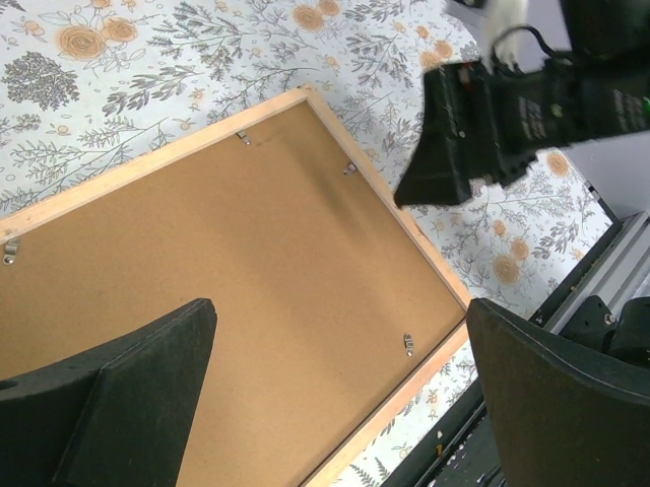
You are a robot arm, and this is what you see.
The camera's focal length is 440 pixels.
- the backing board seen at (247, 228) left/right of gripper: left
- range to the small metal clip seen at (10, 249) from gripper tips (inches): 13
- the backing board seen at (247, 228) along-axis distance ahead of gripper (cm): 21
